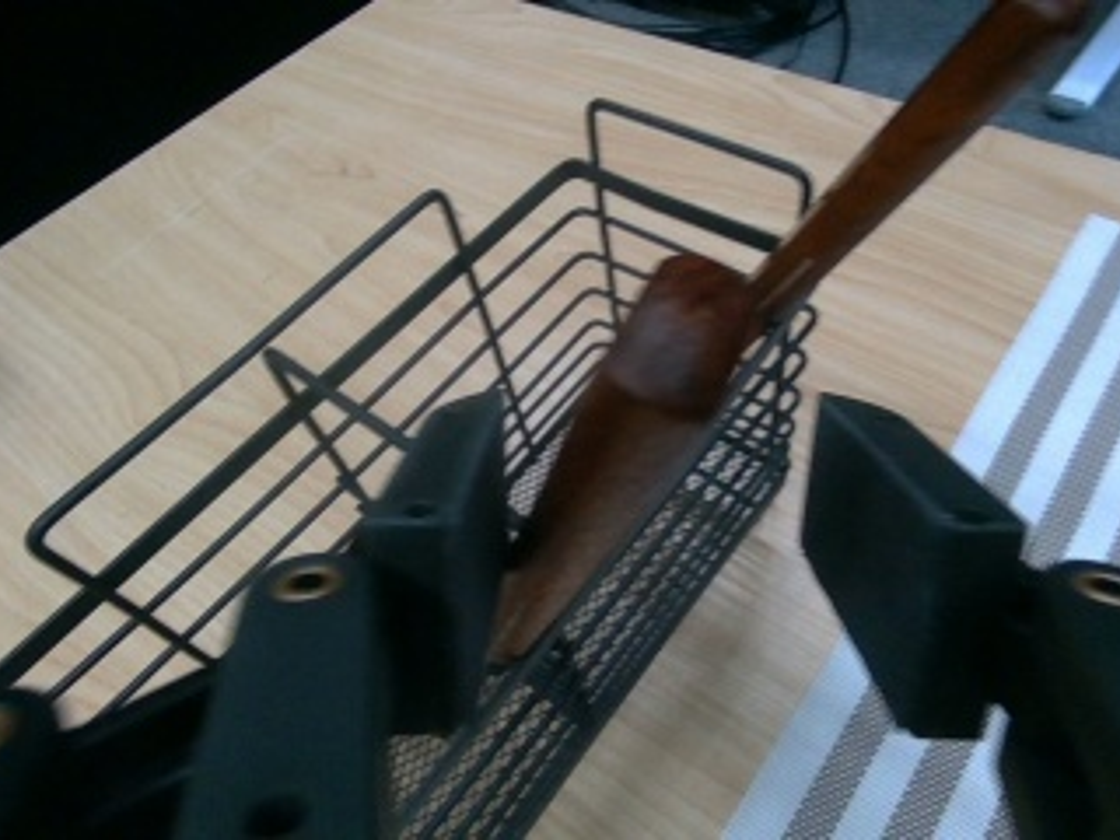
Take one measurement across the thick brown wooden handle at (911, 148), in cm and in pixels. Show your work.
Physical size ≈ 1.1 cm
Edge pixels: (886, 123), (933, 170)
Size in pixels = √((933 - 886)² + (170 - 123)²) = 66 px
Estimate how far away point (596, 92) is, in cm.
46.2
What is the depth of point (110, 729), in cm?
6.2
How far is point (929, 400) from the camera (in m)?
0.304
